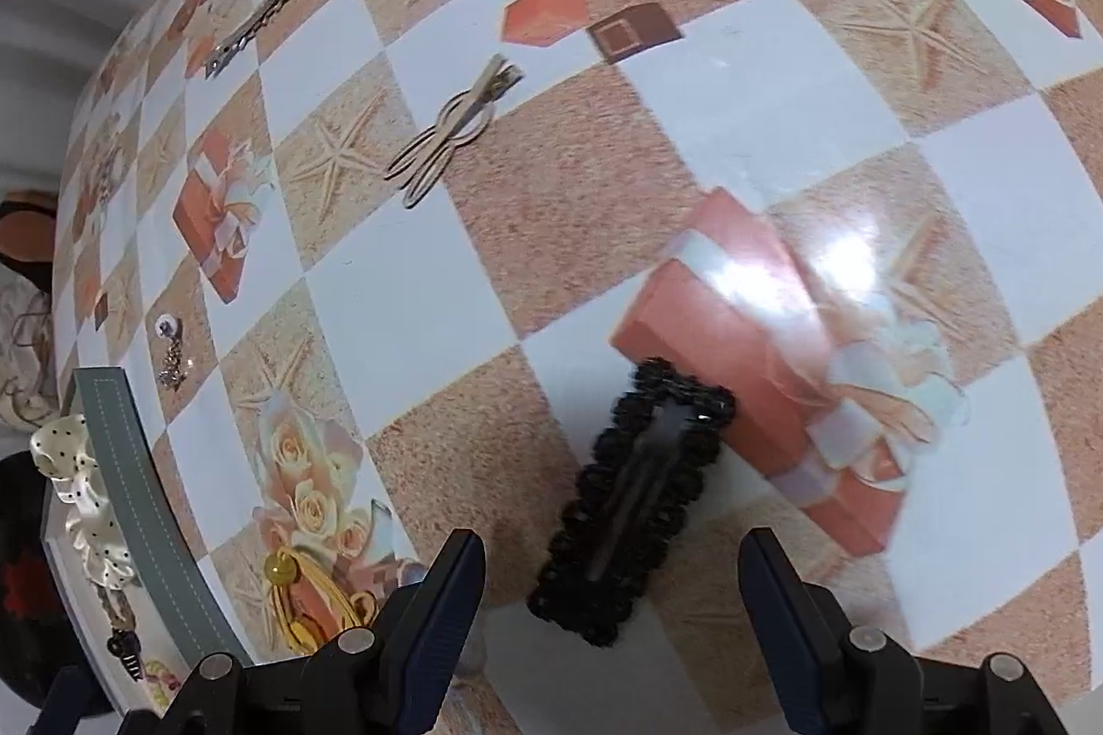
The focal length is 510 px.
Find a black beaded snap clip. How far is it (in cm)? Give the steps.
Pixel: (644, 479)
Edges: (578, 475), (681, 528)
Span in pixels = √((681 − 578)² + (528 − 475)²) = 116 px
Real span ≈ 3.0 cm
Distance = focal length × real span / span in pixels = 510 × 3.0 / 116 = 13.2 cm
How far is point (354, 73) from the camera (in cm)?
14.8
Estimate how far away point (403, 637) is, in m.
0.077
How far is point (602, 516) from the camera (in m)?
0.131
